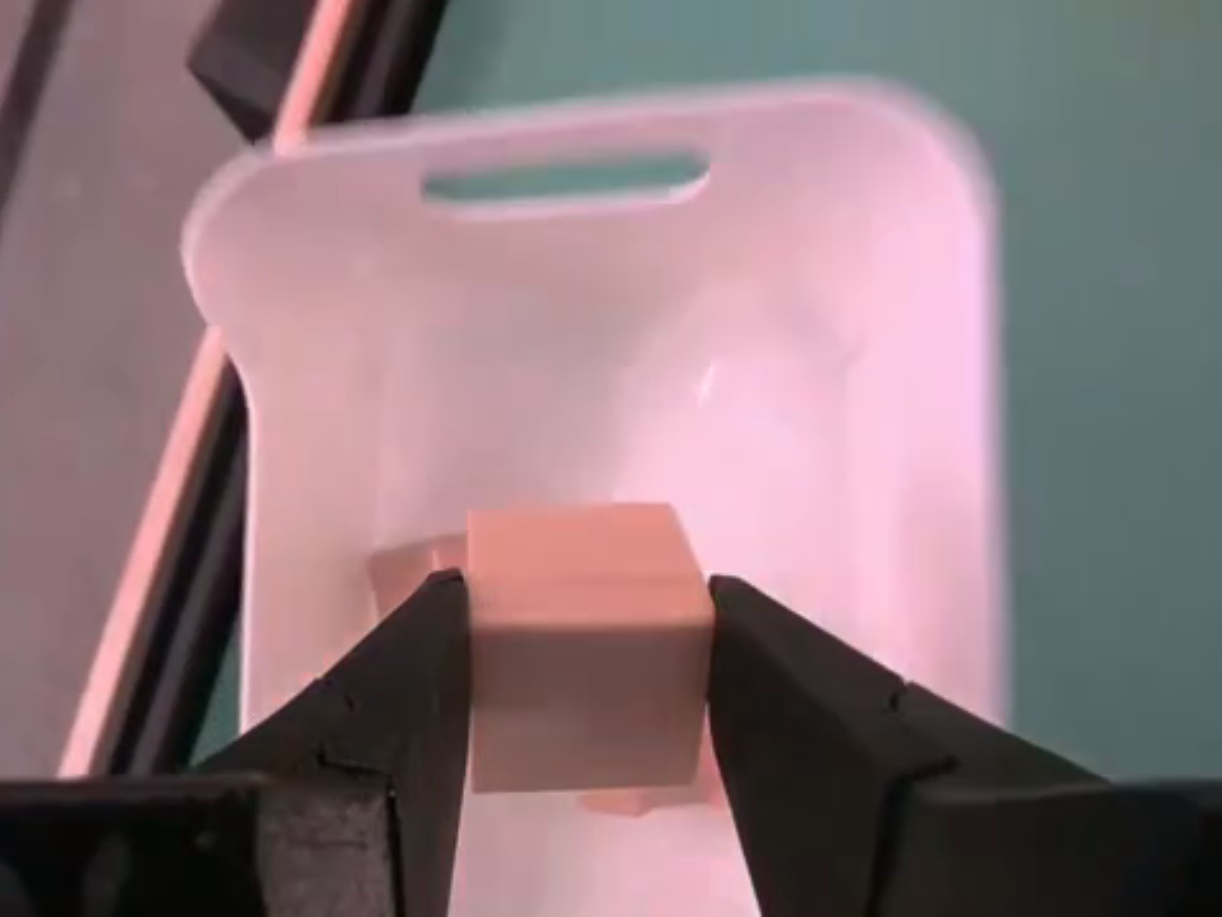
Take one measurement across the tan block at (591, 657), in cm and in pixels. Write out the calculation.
Actual size ≈ 3.7 cm
Edges: (589, 508), (593, 788)
Size in the image = √((593 − 589)² + (788 − 508)²) = 280 px
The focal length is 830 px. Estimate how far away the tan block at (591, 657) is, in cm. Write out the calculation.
Depth = focal length × actual size / size in the image = 830 × 3.7 / 280 = 11.0 cm
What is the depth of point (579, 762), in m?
0.107
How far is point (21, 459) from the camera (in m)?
1.295
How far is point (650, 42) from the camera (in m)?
0.222
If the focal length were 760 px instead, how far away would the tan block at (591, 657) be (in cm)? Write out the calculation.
Depth = focal length × actual size / size in the image = 760 × 3.7 / 280 = 10.0 cm
